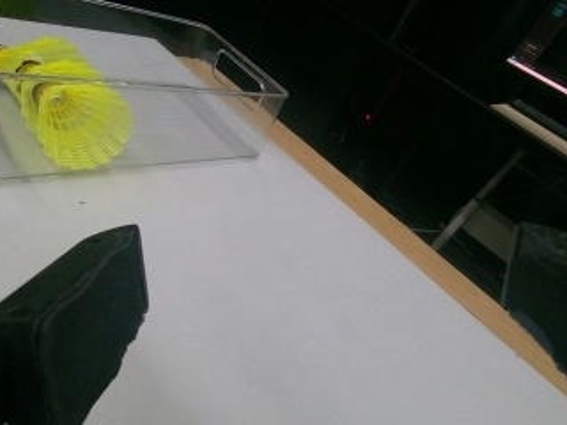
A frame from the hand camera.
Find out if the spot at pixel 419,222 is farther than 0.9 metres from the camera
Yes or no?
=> yes
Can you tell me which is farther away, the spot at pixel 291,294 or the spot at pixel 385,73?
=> the spot at pixel 385,73
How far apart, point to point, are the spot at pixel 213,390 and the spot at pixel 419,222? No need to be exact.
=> 1.6 metres
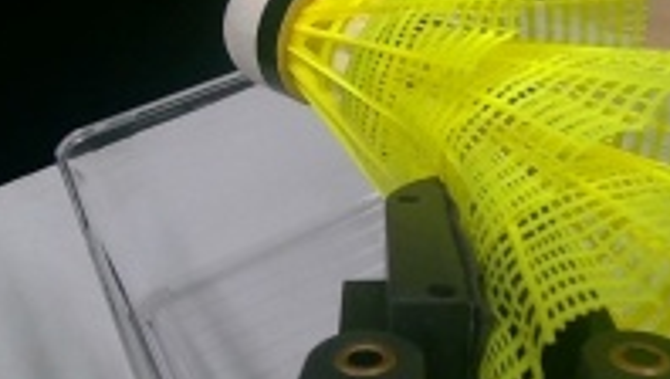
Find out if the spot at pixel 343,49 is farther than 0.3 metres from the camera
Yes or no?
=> no
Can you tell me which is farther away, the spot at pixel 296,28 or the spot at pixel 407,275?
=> the spot at pixel 296,28
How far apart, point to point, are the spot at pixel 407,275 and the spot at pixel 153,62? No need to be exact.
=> 0.8 metres
